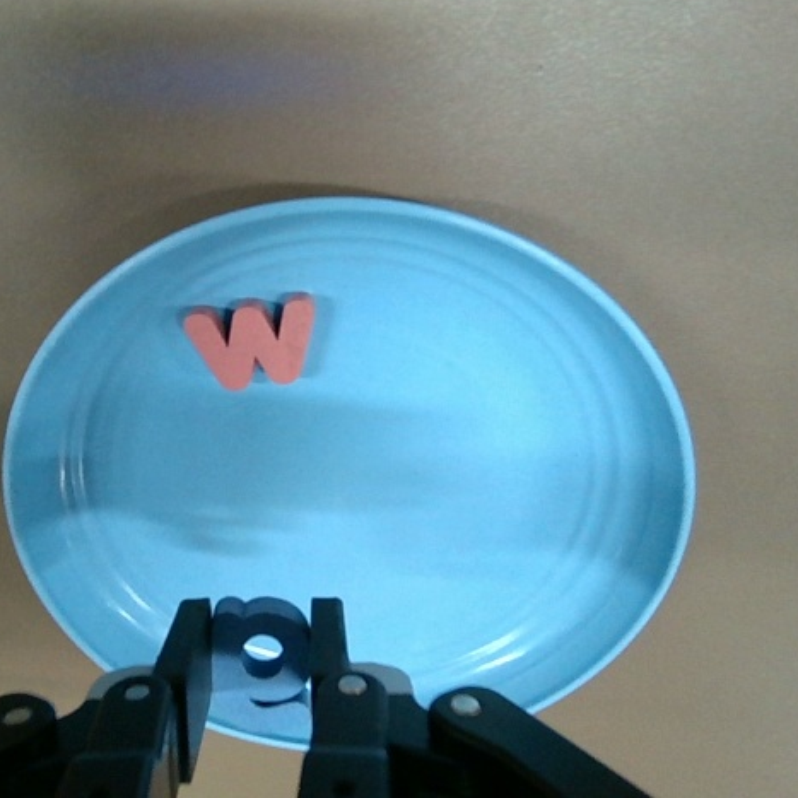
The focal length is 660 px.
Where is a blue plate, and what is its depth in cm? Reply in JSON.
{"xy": [469, 472], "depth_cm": 20.6}
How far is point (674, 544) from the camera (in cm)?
18.5
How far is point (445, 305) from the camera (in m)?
0.18
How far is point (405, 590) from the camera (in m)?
0.23
